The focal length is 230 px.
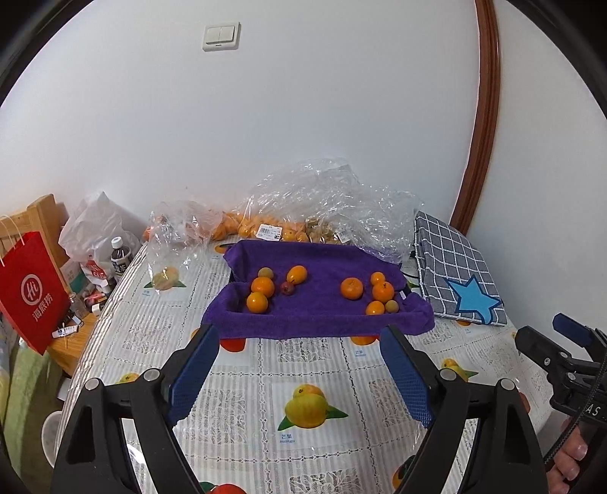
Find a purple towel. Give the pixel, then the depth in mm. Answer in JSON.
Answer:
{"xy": [314, 319], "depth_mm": 329}

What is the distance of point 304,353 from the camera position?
0.320m

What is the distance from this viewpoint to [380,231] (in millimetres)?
523

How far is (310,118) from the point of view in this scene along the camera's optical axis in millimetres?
503

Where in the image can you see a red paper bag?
(30, 288)

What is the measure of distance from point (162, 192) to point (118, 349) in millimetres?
459

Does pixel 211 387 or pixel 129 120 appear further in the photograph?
pixel 129 120

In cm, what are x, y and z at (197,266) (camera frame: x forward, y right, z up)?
(44.8, -21.2, -0.7)

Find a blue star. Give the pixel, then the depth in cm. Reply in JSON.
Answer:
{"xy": [473, 298], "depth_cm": 41.6}

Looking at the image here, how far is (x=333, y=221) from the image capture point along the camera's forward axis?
546 millimetres

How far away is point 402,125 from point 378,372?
613mm

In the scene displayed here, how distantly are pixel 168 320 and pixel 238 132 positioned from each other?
0.457m

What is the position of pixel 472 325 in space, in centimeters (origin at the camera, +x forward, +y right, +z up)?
(37.9, 36.3, -13.1)

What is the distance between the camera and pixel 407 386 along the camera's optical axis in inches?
3.06

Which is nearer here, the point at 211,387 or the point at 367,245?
the point at 211,387

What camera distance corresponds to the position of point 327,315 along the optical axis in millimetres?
335

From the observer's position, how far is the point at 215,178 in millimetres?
561

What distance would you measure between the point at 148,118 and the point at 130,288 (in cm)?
44.2

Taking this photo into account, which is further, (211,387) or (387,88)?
(387,88)

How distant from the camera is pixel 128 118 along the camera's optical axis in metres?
0.412

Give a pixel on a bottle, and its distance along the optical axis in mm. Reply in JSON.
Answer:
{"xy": [119, 254], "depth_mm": 437}
